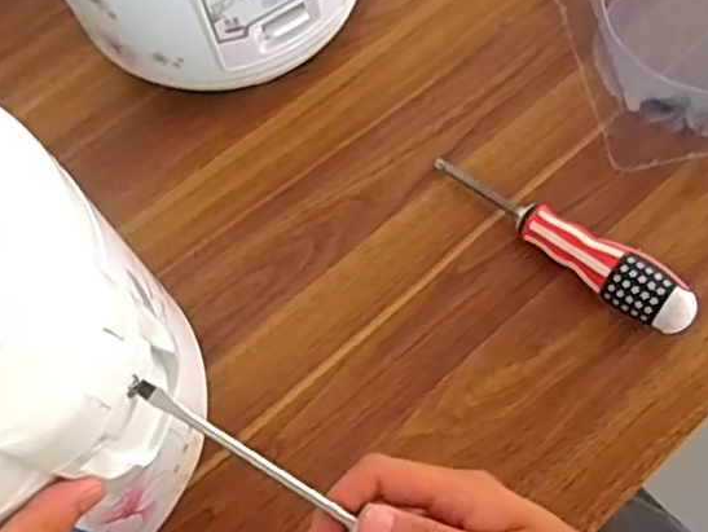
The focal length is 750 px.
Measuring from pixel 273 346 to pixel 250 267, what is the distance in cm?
5.7

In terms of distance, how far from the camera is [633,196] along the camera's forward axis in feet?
1.57

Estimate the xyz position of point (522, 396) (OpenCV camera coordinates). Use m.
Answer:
(0.100, 0.077, 0.428)

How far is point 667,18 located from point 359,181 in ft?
0.85

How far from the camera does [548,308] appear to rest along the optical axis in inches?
17.66

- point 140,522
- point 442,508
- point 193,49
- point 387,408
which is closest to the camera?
point 442,508

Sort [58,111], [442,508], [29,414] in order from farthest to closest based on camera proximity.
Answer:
[58,111]
[442,508]
[29,414]

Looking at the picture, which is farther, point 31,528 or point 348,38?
point 348,38

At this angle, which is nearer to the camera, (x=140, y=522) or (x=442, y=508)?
(x=442, y=508)

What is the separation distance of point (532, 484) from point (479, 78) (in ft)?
0.94

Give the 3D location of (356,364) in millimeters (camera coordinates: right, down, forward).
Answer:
(3, 60, 450)

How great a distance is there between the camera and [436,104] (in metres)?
0.53

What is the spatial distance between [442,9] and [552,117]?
0.13m

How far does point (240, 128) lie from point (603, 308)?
0.28 metres

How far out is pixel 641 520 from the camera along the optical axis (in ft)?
1.82

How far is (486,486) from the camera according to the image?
0.953ft

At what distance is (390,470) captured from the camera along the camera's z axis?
0.30m

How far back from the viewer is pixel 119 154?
1.744 ft

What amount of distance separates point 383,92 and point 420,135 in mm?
45

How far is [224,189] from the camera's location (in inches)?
20.22

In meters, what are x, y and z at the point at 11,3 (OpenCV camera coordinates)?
(-0.255, -0.196, 0.600)

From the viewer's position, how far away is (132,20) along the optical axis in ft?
1.58

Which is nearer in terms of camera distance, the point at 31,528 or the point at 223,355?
the point at 31,528
